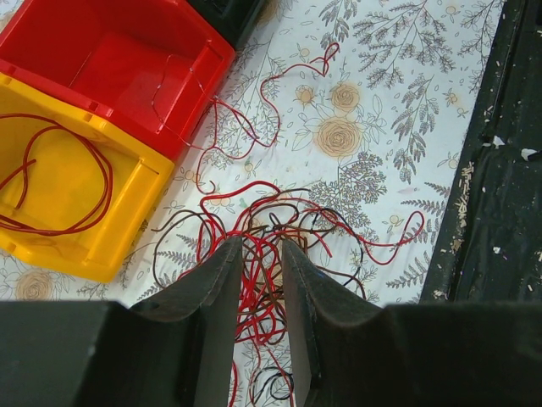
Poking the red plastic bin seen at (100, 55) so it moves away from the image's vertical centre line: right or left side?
right
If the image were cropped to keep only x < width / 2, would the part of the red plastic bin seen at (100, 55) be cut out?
no
